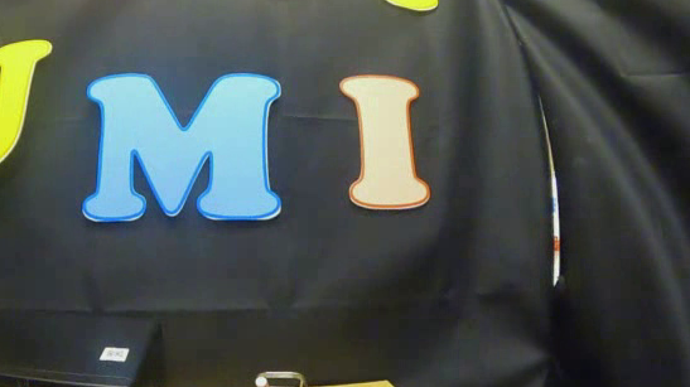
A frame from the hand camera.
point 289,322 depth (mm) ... 689
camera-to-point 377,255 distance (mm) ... 755
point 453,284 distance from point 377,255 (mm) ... 198
